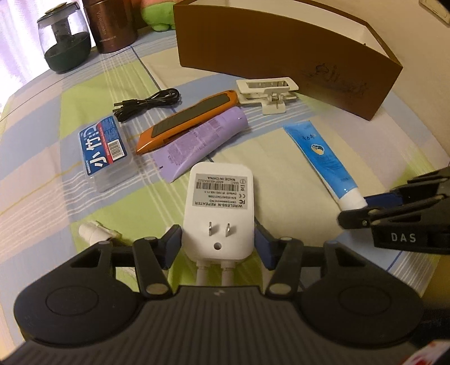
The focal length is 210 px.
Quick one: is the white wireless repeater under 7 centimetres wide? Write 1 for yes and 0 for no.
1
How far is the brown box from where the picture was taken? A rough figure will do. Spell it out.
twenty-five centimetres
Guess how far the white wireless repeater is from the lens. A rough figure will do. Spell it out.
sixteen centimetres
